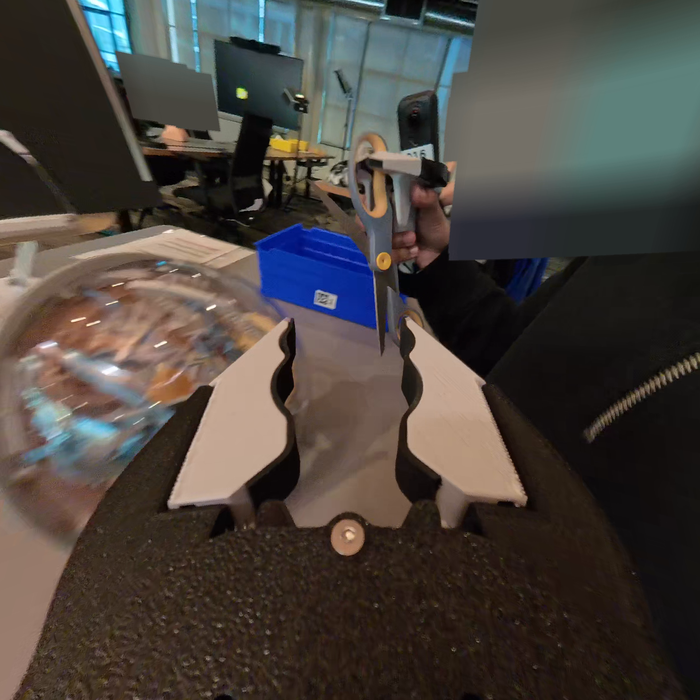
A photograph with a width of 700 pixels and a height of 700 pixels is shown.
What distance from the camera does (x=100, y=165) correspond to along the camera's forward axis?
0.39 meters

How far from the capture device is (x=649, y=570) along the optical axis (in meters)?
0.16

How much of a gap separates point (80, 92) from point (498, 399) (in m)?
0.58

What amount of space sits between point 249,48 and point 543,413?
6952mm

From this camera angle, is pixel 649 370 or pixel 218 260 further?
pixel 218 260

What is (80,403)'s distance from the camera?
0.16 m

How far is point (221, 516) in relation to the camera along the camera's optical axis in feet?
0.19

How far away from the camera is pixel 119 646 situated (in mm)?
40

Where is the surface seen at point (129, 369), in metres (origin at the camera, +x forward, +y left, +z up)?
(0.168, 0.126, -0.011)

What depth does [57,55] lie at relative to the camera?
1.132 feet

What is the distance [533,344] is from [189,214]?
11.477ft

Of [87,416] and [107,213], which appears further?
[107,213]

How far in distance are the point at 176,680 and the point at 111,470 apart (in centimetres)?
16.8

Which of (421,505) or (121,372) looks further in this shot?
(121,372)

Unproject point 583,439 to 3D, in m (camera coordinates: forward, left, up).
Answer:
(0.225, -0.179, -0.069)

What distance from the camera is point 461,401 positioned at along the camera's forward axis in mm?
86

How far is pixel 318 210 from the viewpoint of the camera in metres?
4.55
